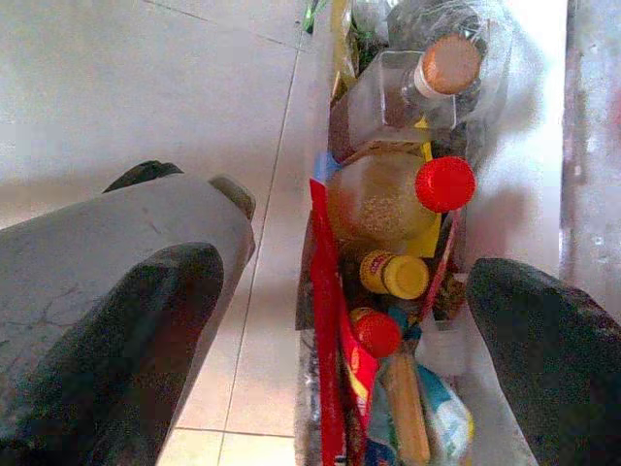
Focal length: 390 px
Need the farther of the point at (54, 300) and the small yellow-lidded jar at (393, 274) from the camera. The small yellow-lidded jar at (393, 274) sits farther back.
